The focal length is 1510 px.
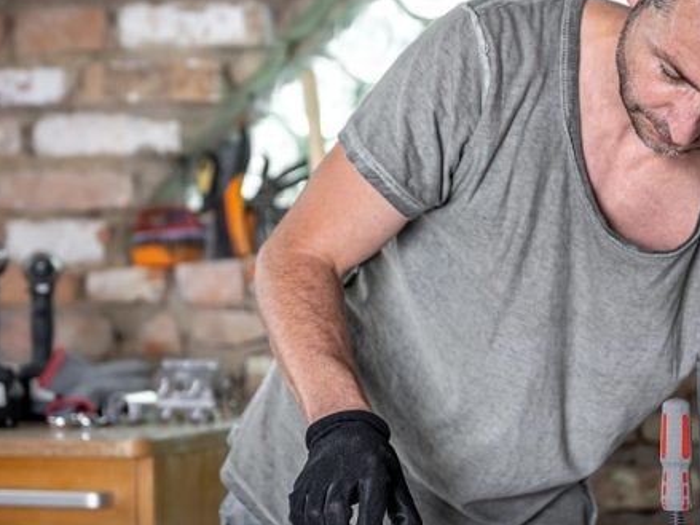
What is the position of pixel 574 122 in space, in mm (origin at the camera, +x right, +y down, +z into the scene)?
(224, -140, 1491)

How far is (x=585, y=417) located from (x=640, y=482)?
1009 millimetres

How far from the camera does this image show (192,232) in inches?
107

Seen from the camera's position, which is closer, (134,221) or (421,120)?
(421,120)

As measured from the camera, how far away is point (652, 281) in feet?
4.93

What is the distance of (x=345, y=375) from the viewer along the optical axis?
1415mm

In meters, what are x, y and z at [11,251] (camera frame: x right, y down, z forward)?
(-0.63, -0.02, 2.89)

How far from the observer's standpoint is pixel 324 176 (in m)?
1.50

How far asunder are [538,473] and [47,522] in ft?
3.21

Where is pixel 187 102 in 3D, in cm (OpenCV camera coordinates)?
(-30, -29, 278)

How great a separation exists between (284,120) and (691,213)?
4.58ft

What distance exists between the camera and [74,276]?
9.31 ft

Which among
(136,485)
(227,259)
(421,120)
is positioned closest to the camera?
(421,120)

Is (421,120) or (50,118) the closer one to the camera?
(421,120)

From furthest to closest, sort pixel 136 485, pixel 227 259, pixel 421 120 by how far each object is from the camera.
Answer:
pixel 227 259
pixel 136 485
pixel 421 120

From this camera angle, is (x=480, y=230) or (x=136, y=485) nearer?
(x=480, y=230)

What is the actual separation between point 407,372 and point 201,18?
4.45 ft

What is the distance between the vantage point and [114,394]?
98.7 inches

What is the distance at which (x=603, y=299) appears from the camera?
151 centimetres

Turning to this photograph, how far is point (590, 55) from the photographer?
4.95 feet

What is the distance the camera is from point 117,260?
9.29 ft

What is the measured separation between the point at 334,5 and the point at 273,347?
142 cm

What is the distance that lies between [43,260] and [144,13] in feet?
1.72
